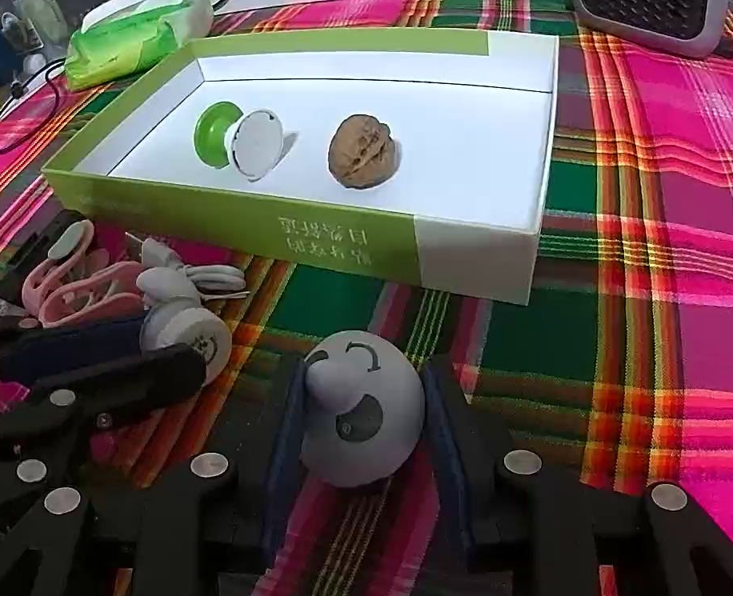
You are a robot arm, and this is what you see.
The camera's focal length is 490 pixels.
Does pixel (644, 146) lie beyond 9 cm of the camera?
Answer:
Yep
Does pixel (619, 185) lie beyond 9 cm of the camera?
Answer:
Yep
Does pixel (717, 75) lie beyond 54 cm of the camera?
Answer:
Nope
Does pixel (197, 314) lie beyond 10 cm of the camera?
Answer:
Yep
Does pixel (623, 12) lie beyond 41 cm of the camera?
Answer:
Nope
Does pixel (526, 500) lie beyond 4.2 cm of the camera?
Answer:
Yep
